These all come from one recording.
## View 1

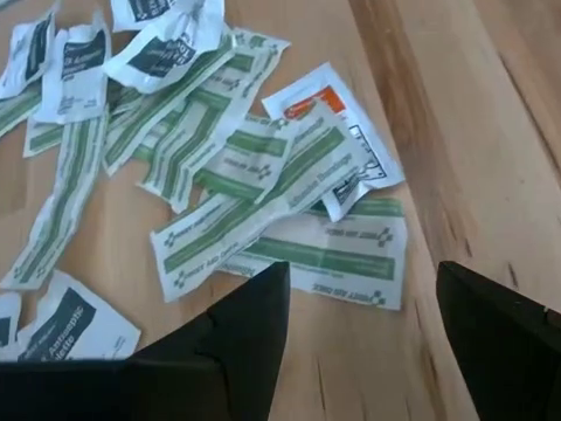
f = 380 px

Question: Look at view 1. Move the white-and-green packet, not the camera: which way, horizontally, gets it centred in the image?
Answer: right

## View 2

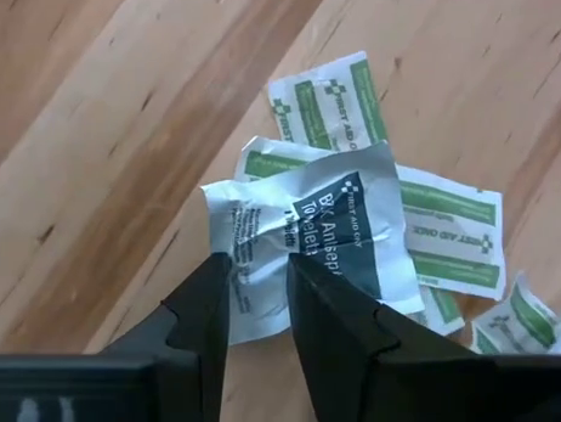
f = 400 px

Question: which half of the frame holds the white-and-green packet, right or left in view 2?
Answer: right

